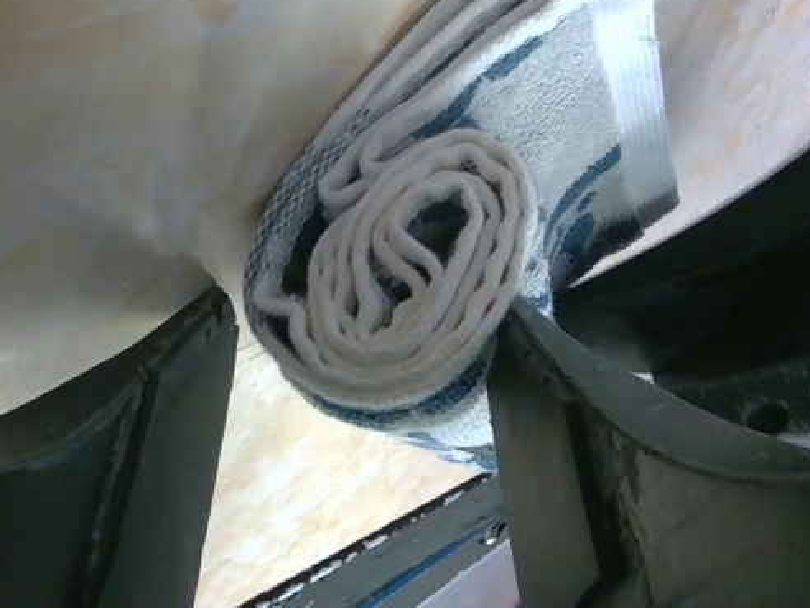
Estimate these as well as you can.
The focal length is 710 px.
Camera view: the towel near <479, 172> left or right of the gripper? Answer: right
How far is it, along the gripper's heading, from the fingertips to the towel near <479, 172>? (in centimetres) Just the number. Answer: 1.2
